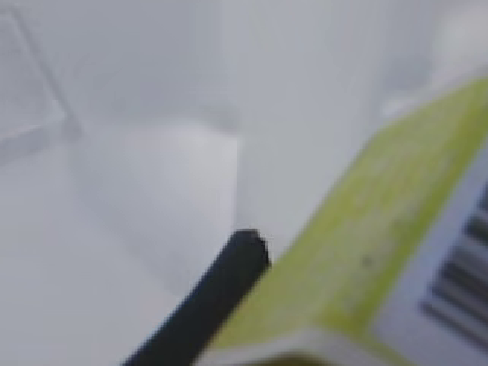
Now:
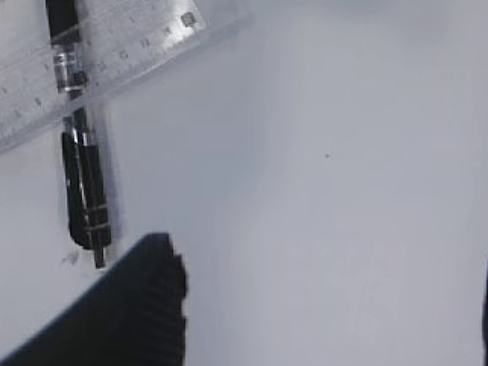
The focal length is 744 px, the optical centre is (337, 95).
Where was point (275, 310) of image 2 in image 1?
out of view
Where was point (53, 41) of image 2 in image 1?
out of view
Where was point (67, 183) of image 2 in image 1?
out of view
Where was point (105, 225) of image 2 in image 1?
out of view
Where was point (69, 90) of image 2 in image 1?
out of view
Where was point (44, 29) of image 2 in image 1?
out of view
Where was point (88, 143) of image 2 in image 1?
out of view
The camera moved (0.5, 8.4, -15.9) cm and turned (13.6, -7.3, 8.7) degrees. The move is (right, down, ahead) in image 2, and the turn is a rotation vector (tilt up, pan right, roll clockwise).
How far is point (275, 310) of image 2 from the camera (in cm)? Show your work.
Match in image 1: out of view, so can't triangulate
Estimated depth ≈ 32.3 cm
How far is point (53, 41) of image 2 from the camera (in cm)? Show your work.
Match in image 1: out of view, so can't triangulate
Estimated depth ≈ 30.4 cm
